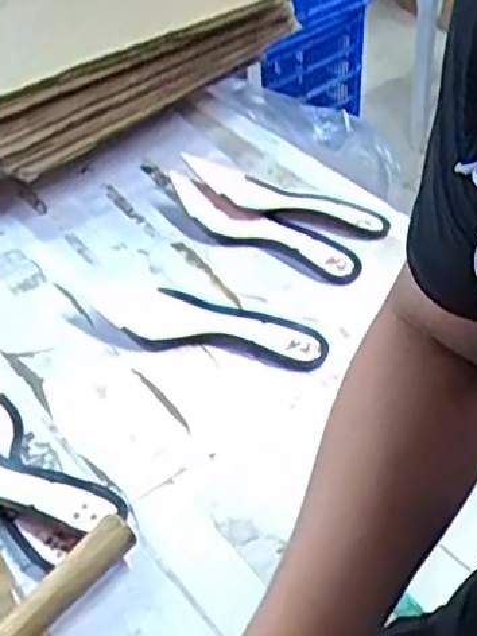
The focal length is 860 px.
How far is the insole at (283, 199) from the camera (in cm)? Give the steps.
Edges: (186, 165), (390, 226)
Physical size ≈ 24.8 cm
Size in the image = sqrt((390 - 186)^2 + (226 - 165)^2) = 213 px
Distance from the camera = focal length * physical size / size in the image = 860 * 24.8 / 213 = 100.1 cm
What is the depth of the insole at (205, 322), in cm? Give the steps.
Edges: (89, 305), (327, 341)
Physical size ≈ 23.9 cm
Size in the image = sqrt((327 - 89)^2 + (341 - 305)^2) = 241 px
Distance from the camera = focal length * physical size / size in the image = 860 * 23.9 / 241 = 85.3 cm
